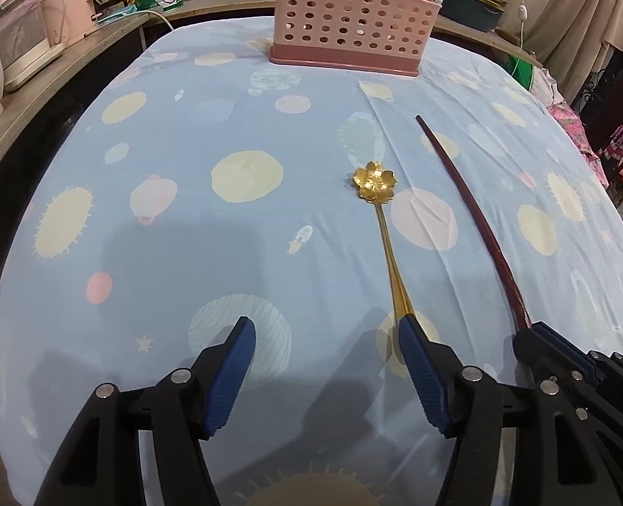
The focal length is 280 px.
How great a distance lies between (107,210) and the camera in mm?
152

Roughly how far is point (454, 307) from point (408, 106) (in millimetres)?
195

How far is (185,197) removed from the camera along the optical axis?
0.527 feet

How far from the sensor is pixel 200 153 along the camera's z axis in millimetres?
181

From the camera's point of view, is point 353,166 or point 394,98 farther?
point 394,98

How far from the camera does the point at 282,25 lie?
22.6 cm

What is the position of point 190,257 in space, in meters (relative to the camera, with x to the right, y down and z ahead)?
(-0.065, 0.003, 0.142)

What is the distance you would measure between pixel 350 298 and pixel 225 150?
13.1 cm

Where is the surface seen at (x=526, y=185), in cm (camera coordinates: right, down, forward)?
(19.2, -6.0, 19.5)

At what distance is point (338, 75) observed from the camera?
0.253 metres

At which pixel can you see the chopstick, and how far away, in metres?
(482,222), 0.167 metres

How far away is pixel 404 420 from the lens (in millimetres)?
108

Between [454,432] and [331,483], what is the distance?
67 mm

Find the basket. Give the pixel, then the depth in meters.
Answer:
(349, 11), 0.210 meters

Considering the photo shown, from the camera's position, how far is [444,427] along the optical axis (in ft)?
0.205

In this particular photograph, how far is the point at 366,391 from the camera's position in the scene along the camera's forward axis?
11.5 centimetres

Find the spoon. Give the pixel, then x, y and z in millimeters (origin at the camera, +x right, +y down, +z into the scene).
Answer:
(382, 222), at (42, -18, 163)

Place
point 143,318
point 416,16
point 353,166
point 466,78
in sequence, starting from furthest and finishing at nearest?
point 466,78 > point 416,16 > point 353,166 > point 143,318

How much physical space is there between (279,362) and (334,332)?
30mm

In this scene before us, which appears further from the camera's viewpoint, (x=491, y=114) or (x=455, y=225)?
(x=491, y=114)
